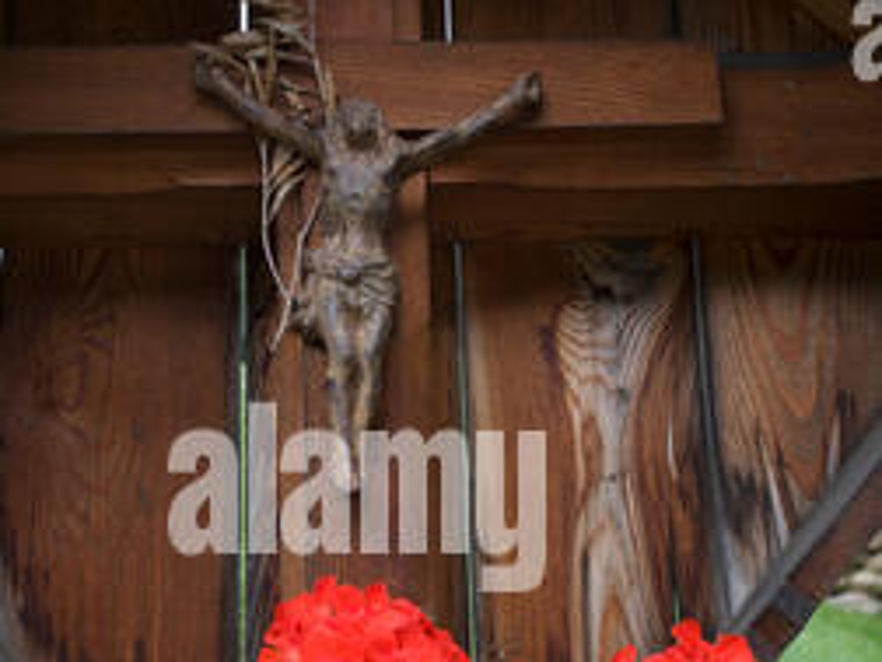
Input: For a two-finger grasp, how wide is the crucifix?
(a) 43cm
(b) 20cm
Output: (b)
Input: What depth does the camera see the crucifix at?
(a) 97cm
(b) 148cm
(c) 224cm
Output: (b)
